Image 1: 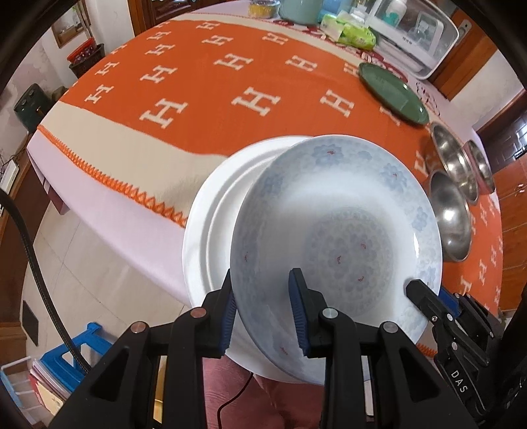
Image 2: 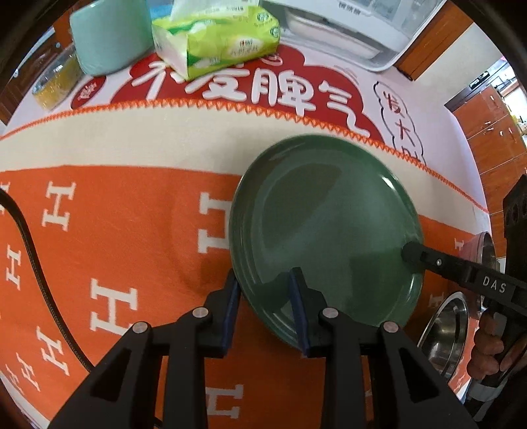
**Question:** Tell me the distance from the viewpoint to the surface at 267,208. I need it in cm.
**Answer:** approx. 13.5 cm

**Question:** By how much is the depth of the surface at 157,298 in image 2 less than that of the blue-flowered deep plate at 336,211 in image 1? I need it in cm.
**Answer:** 2.0 cm

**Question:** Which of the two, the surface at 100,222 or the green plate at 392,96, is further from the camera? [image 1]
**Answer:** the green plate at 392,96

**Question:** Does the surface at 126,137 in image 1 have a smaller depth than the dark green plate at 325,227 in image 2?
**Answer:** no

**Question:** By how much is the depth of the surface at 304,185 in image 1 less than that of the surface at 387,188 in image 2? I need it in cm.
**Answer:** 2.7 cm

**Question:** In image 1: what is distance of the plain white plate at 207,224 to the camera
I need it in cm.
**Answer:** approx. 15.0 cm

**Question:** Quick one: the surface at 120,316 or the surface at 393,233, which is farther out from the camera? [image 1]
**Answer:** the surface at 120,316

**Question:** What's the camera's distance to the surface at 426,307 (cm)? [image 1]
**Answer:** approx. 10.6 cm

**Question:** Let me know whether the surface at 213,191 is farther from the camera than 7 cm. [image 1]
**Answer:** yes

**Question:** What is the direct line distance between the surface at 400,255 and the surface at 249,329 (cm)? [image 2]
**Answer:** approx. 14.8 cm

